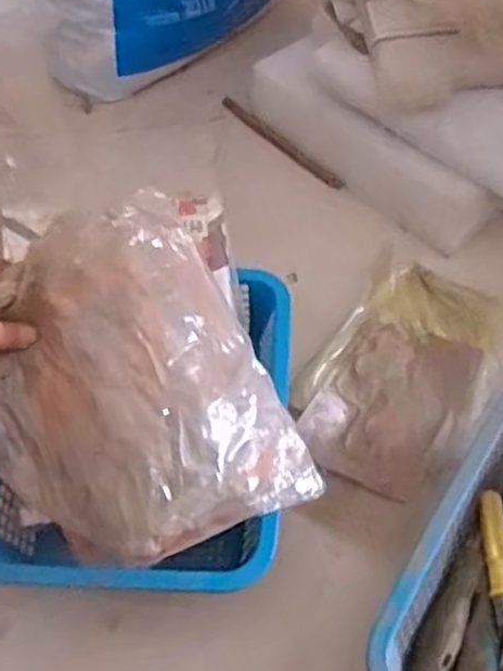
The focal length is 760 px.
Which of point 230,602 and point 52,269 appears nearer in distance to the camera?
point 52,269

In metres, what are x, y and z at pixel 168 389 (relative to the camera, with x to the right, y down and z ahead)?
(-0.055, 0.037, 0.517)

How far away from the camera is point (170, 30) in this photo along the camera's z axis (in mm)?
877

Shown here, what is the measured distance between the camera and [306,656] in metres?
0.559

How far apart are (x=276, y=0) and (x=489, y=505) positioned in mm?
756

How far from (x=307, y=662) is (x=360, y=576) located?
0.245 feet

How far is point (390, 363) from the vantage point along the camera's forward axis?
69.8 centimetres

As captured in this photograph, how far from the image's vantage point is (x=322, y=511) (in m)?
0.616

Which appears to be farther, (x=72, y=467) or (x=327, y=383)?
(x=327, y=383)

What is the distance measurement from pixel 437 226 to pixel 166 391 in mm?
396

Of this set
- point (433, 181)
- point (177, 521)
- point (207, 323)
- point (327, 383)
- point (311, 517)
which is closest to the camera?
point (177, 521)

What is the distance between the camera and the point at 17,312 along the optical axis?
54.2 centimetres

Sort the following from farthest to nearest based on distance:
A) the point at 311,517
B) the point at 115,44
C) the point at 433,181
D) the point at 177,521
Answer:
1. the point at 115,44
2. the point at 433,181
3. the point at 311,517
4. the point at 177,521

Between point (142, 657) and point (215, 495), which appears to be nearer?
point (215, 495)

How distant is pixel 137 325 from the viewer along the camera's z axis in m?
0.528

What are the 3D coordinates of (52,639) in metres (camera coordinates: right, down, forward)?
(-0.145, 0.224, 0.576)

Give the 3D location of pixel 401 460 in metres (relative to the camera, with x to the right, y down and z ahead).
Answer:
(0.127, 0.105, 0.631)

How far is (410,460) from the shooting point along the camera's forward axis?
0.629 metres

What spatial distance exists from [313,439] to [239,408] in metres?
0.133

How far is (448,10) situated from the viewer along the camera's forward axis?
665 millimetres

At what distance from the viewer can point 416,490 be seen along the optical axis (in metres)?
0.608

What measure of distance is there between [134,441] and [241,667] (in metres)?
0.197

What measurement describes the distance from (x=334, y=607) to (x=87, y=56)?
2.197ft
